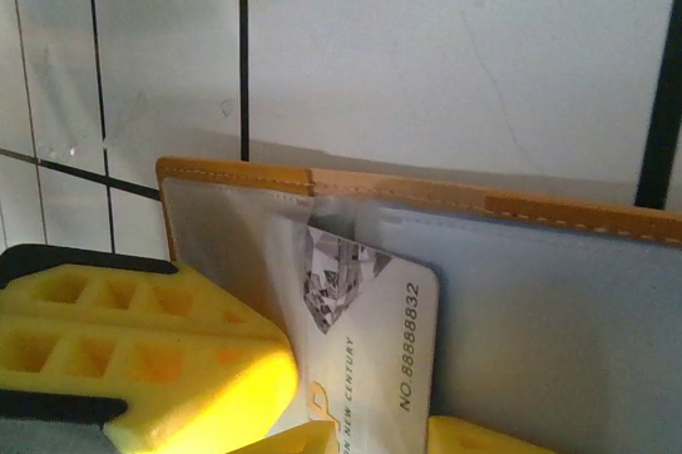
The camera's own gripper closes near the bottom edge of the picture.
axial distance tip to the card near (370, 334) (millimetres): 15
